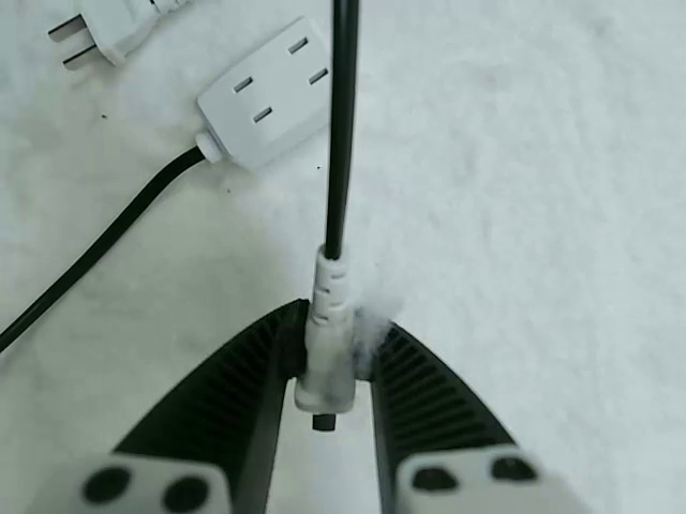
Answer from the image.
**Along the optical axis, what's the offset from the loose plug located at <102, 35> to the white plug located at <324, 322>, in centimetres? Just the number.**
-5.8

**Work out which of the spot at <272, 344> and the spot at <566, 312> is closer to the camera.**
spot at <272, 344>

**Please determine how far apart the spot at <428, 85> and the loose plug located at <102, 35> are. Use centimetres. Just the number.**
12.0

